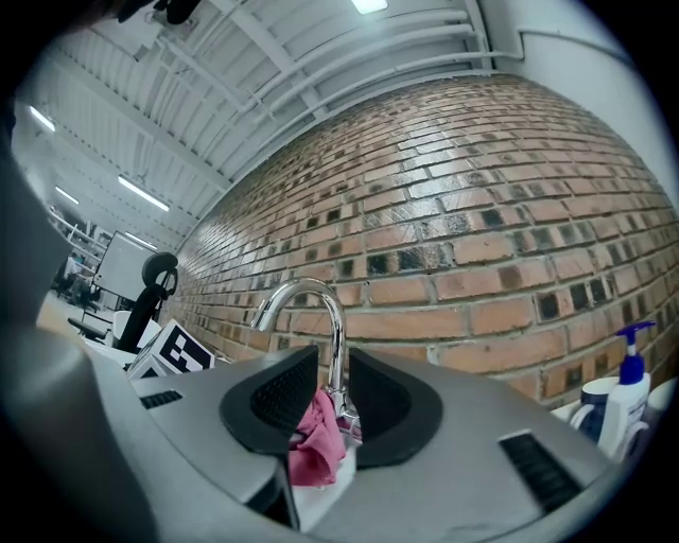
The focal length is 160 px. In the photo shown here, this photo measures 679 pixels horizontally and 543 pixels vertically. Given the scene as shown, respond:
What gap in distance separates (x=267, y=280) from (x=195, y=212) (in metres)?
3.271

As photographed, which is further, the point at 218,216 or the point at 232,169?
the point at 232,169

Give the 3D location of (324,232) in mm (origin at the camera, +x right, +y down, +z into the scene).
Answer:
(-32, -104, 451)

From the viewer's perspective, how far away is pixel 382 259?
0.330 metres

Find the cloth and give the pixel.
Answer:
[315,442]

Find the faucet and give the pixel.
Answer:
(337,333)

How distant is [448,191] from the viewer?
307 millimetres

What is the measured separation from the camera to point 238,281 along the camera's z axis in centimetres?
59.9

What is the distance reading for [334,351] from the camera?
22.4 cm

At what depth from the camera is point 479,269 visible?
0.742 feet

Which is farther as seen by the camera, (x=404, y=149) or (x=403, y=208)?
(x=404, y=149)

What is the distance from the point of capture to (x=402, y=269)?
300 mm

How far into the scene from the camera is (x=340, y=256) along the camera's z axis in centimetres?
39.1

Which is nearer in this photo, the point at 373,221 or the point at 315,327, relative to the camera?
the point at 315,327

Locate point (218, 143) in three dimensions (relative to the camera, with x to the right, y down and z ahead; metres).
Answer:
(-1.461, -1.566, 1.414)

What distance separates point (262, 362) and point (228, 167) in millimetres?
2633

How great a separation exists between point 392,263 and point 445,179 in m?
0.263

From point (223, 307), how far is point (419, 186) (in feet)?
2.703

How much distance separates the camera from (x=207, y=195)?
6.894 feet
